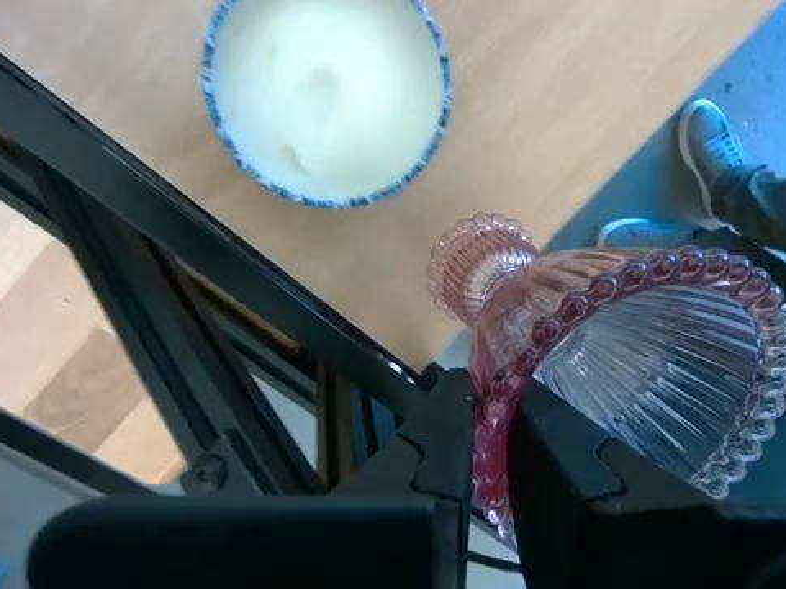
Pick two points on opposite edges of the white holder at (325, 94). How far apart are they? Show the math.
Physical span ≈ 5.8 cm
Edge pixels: (207, 104), (451, 104)
Apparent span = 451 − 207 = 244 px
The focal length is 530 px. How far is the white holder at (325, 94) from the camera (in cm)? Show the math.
Distance from the camera = focal length × physical span ÷ apparent span = 530 × 5.8 ÷ 244 = 12.6 cm
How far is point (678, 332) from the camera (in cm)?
11.8
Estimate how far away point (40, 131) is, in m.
0.122
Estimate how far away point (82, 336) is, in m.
0.313
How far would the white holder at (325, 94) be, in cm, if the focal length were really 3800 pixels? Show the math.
Distance from the camera = focal length × physical span ÷ apparent span = 3800 × 5.8 ÷ 244 = 90.3 cm
